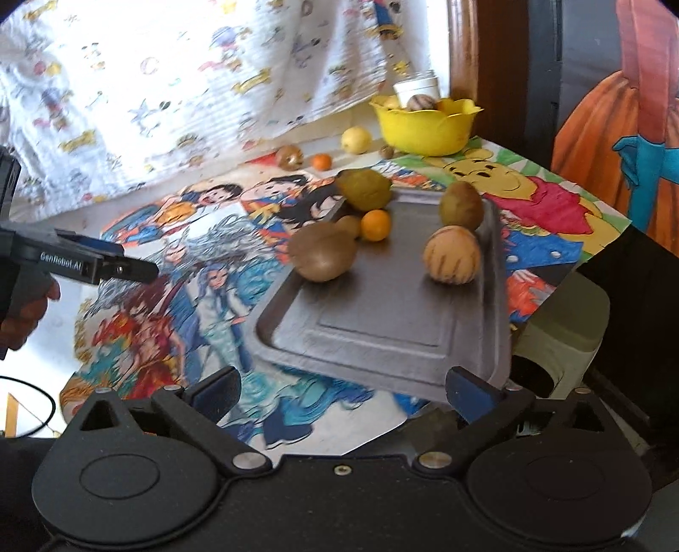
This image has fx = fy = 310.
lens-to-tray seen at (382, 332) distance: 24.8 centimeters
estimated depth of pixel (586, 322): 53.4 centimeters
distance between the tray seen at (382, 332) and pixel (350, 298): 4.8 centimeters
camera range to pixel (350, 298): 28.1 centimeters
camera proximity pixel (472, 176) vs pixel (291, 361): pixel (291, 361)
distance camera to pixel (475, 385): 10.1 centimeters
pixel (247, 114) camera depth: 44.8 centimeters
depth reading for pixel (239, 75): 39.9 centimeters
